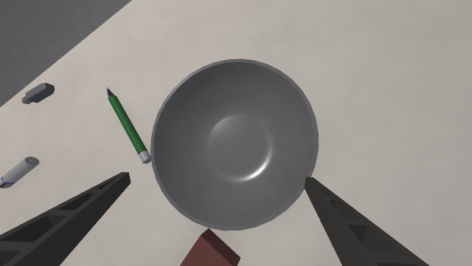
**What's the forward offset of the bowl located at [234, 144] from the fingertips along the tool axis? Reply in plain English.**
Along where the gripper points, the separation between its tips and the bowl located at [234, 144] is 0.081 m.

**Is the battery located at [18, 171] left or right of the robot hand? Reply in plain English.**
Horizontally, the battery located at [18, 171] is offset from the gripper to the left.

**Does reaching the pen located at [129, 128] mean moving the hand left or right? Reply in plain English.**
To center on the pen located at [129, 128], the arm must translate left.

**How far are the tips of the gripper jaws from the plug located at [38, 93]? Reply in plain English.**
The distance separating the plug located at [38, 93] from the fingertips is 0.311 m.

